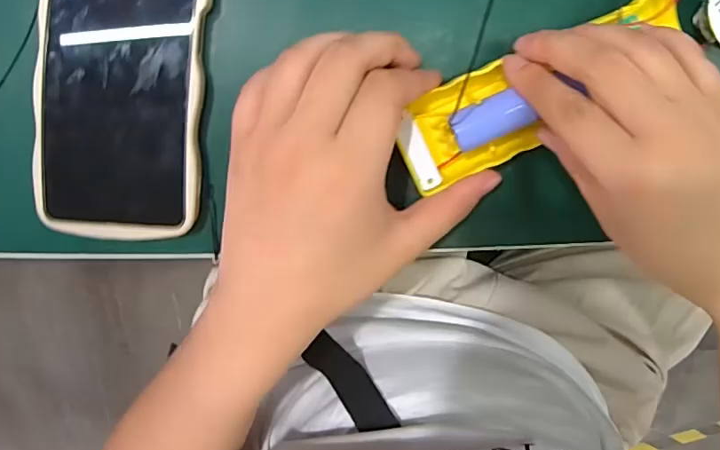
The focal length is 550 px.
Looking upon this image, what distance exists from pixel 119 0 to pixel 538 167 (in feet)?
0.69

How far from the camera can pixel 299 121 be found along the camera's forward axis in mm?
202

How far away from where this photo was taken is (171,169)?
0.23m

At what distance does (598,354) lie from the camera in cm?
42.0

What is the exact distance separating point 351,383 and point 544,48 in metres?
0.23

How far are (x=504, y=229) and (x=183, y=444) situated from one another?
0.20 meters

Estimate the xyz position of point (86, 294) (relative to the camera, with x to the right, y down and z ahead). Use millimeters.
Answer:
(-534, 137, 977)

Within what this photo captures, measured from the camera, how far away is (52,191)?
22.7cm

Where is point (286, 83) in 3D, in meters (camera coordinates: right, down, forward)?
(-0.029, -0.054, 0.205)

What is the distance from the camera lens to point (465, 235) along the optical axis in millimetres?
259

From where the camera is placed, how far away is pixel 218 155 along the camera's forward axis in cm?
24.3

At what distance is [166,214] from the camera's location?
0.772ft

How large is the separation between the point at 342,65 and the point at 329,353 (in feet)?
0.64

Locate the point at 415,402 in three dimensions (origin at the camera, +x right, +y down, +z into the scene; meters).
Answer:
(0.034, 0.112, 0.335)

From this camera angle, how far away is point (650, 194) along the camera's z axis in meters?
0.17

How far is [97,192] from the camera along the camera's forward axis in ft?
0.75
